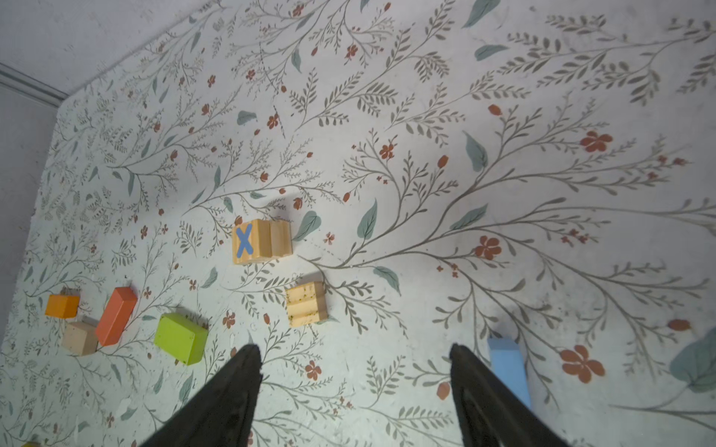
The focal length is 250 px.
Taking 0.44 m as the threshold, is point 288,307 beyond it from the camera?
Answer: no
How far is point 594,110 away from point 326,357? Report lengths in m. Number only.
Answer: 0.251
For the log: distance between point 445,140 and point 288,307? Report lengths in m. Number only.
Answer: 0.180
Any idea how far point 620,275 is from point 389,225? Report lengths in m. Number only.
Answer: 0.140
